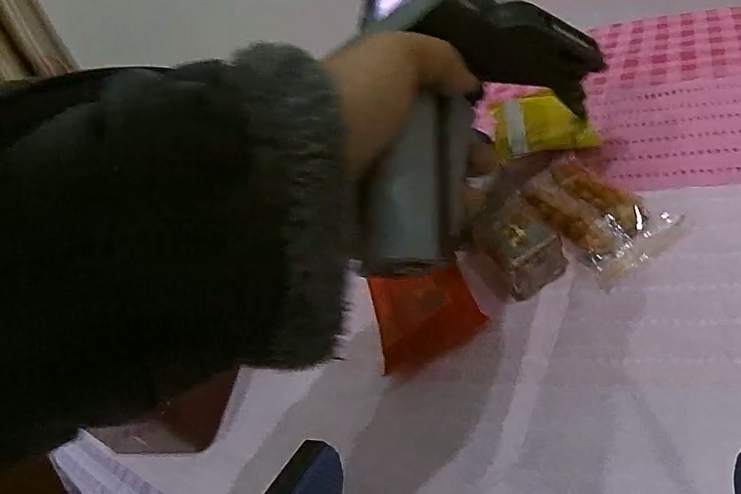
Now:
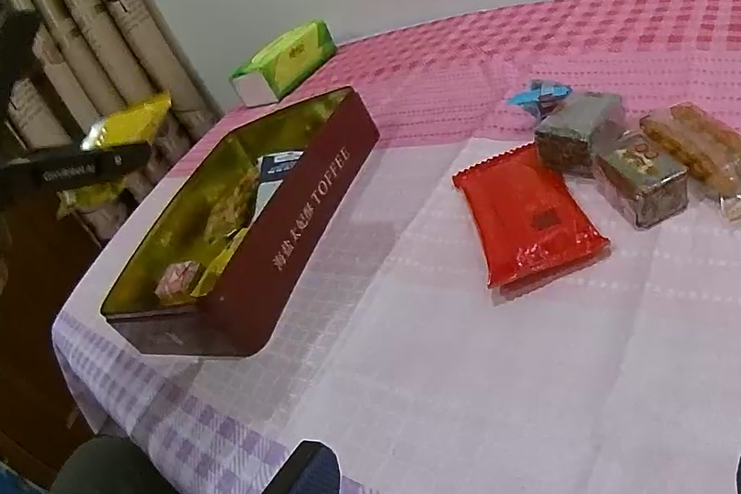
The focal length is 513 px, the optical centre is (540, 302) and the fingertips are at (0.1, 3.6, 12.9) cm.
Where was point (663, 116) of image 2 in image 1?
[541, 179]
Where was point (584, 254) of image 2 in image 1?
[466, 332]
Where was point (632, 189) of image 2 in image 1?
[506, 262]
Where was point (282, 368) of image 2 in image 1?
[228, 461]
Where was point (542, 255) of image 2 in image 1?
[429, 338]
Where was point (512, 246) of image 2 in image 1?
[403, 331]
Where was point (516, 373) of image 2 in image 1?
[408, 455]
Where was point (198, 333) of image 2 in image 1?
[157, 434]
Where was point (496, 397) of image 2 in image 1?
[389, 478]
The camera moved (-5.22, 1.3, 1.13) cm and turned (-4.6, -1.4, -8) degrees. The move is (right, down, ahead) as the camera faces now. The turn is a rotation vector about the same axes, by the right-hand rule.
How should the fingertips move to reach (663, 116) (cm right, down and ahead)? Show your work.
Match in image 1: (541, 179)
Lens distortion: too large to triangulate
Estimated depth ~ 28.3 cm
Right of the camera ~ 7.3 cm
Down from the camera ~ -11.0 cm
Offset = (right, down, depth) - fingertips = (7.3, -11.0, 28.3) - (0.1, 3.6, 12.9) = (7.2, -14.6, 15.4) cm
Between the fingers? no
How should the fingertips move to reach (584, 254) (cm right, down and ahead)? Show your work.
Match in image 1: (466, 332)
Lens distortion: small
Without the rotation = (466, 332) rotated by (4.6, 1.4, 8) degrees = (478, 281)
Disparity in x = 478 - 584 = -106 px
Pixels from centre = 478 - 540 = -62 px
Depth = (focal length * move right - pixels from centre * move ahead) / disparity = (513 * (-5.22) - (-62) * 1.13) / (-106) = (-2677.86 - (-70.06)) / (-106) = -2607.8 / (-106) = 24.6 cm
Right of the camera = (x - centre x) * depth / focal length = (584 - 540) * 24.6 / 513 = 2.1 cm
Down from the camera = (y - centre y) * depth / focal length = (254 - 302) * 24.6 / 513 = -2.3 cm
Offset = (right, down, depth) - fingertips = (2.1, -2.3, 24.6) - (0.1, 3.6, 12.9) = (2.0, -5.9, 11.7) cm
Between the fingers? no
